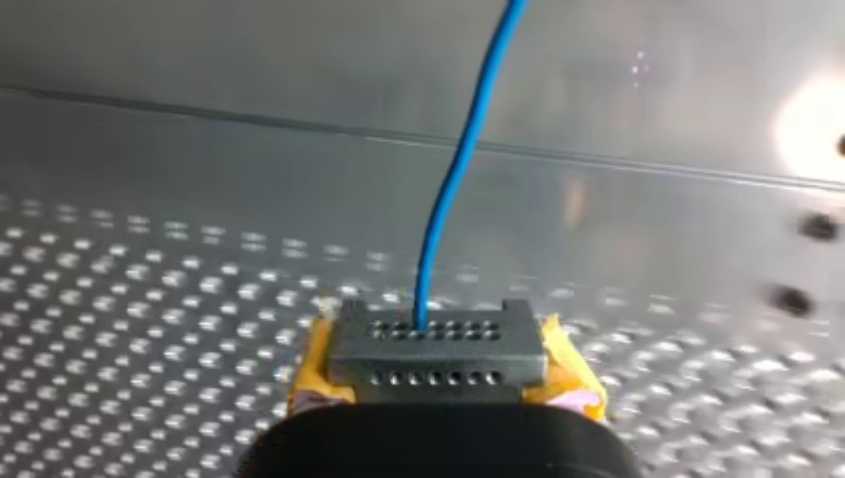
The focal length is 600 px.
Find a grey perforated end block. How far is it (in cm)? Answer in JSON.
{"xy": [471, 361], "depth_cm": 10.9}
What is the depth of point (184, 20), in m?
0.25
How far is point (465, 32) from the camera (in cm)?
22.8
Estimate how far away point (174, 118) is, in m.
0.27
